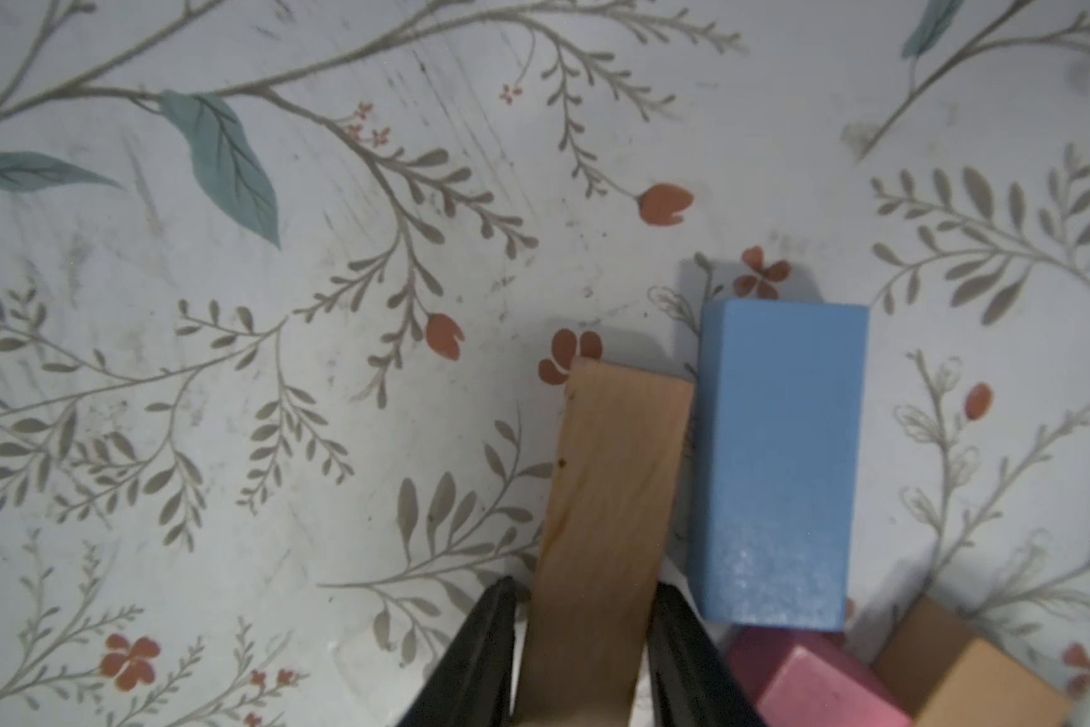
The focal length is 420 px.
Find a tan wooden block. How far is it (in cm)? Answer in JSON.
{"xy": [623, 450], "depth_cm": 8.6}
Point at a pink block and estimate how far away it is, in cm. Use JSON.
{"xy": [820, 700], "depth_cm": 8.7}
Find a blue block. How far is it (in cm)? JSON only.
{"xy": [783, 353], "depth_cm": 8.3}
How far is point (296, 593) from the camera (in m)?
0.102
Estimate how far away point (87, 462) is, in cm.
10.1
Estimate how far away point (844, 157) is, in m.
0.094
